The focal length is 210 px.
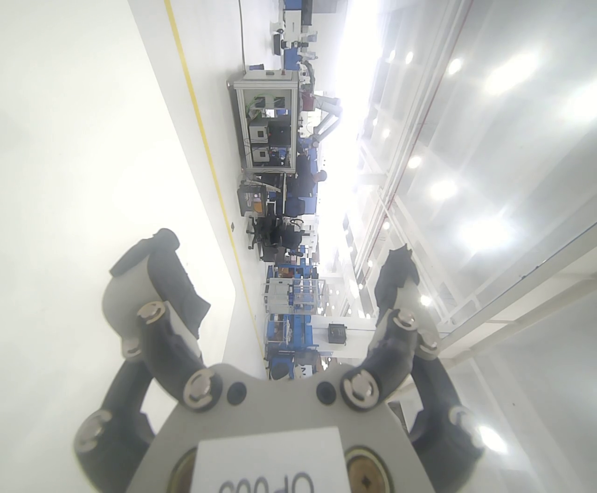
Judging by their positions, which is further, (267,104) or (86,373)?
(267,104)

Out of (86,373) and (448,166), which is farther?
(448,166)

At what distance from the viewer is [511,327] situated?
3.63 metres

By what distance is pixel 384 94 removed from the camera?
18.879 ft

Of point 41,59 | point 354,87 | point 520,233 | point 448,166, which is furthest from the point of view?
point 354,87

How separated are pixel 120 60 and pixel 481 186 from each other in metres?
5.23

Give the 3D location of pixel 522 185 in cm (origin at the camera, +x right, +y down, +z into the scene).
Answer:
(361.8, -91.6, 319.2)

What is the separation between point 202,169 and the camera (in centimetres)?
210.0

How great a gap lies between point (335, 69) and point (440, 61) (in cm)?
258.9

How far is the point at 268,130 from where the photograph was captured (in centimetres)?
325.8

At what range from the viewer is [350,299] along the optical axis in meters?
7.43

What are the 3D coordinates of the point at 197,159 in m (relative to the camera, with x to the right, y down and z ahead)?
(-0.861, -0.811, 1.986)

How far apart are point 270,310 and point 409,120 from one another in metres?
6.47

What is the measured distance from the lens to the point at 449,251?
4.56m

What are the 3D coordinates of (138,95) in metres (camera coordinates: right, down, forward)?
(-0.248, -0.248, 0.346)

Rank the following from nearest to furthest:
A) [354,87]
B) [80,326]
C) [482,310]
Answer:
1. [80,326]
2. [482,310]
3. [354,87]

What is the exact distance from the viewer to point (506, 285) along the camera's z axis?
3511 mm

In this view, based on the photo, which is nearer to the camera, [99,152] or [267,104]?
[99,152]

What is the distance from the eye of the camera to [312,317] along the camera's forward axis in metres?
6.89

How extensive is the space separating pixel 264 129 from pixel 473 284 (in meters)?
4.82

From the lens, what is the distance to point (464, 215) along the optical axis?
4166 millimetres

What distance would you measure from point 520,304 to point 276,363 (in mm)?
5812

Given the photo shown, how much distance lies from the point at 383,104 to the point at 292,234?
185.31 inches
